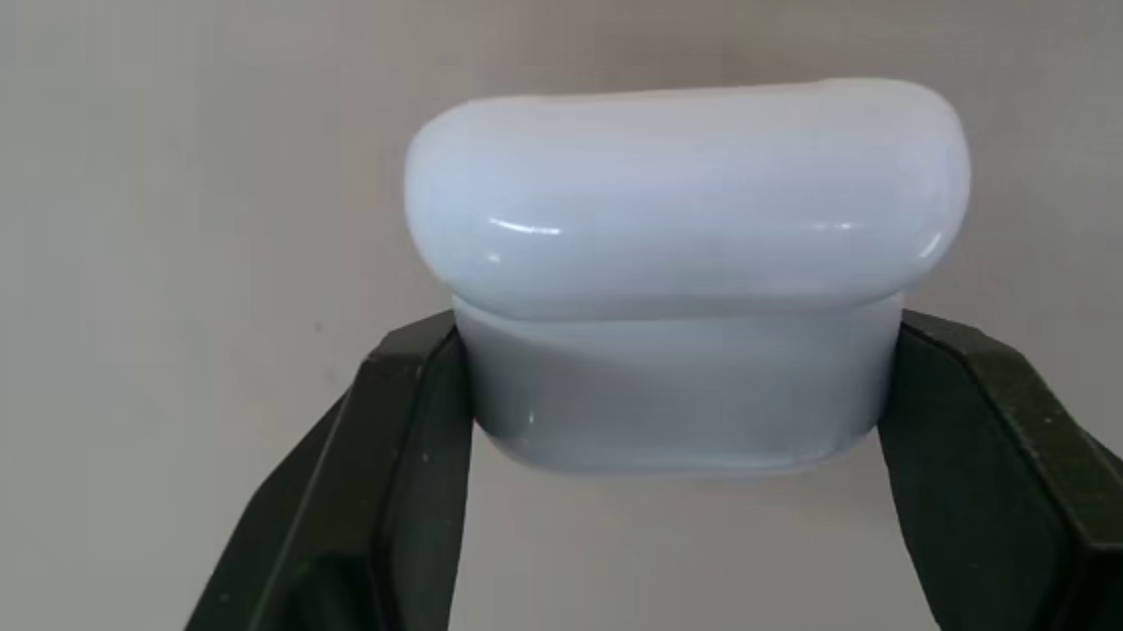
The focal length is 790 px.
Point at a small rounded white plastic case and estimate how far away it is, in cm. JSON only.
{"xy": [681, 269], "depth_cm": 7.1}
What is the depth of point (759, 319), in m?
0.08
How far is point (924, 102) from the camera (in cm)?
7.2
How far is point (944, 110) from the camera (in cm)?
7.3
